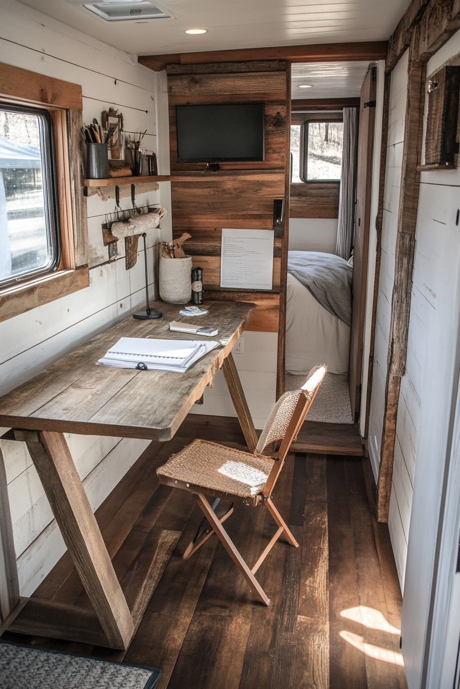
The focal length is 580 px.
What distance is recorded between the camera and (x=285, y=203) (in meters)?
3.28

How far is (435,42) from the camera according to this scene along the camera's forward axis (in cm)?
180

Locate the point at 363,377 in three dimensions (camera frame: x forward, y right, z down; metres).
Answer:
(3.45, 0.80, 0.20)

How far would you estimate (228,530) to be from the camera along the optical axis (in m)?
2.62

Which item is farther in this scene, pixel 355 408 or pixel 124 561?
pixel 355 408

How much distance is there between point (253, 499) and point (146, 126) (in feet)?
7.03

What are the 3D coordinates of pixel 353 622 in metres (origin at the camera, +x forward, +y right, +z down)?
(2.06, 0.44, 1.00)

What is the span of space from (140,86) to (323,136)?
396 cm

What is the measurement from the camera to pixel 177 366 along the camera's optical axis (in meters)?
2.16

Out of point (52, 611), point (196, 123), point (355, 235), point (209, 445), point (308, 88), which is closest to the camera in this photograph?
point (52, 611)

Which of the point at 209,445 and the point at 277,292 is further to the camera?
the point at 277,292

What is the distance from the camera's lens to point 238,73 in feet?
10.2

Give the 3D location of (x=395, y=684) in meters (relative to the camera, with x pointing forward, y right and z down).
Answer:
(1.80, 0.52, 1.07)

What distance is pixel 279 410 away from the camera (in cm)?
216

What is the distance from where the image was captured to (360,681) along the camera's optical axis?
5.95ft

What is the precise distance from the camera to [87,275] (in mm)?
2504

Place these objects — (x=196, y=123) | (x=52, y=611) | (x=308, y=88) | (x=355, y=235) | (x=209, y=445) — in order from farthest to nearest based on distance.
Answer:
(x=308, y=88) → (x=355, y=235) → (x=196, y=123) → (x=209, y=445) → (x=52, y=611)

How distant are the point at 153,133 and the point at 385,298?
1616mm

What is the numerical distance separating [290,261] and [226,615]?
3676 mm

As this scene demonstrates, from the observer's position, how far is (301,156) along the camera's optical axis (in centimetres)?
669

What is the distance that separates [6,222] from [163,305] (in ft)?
4.19

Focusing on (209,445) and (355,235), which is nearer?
(209,445)

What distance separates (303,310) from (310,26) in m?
2.25
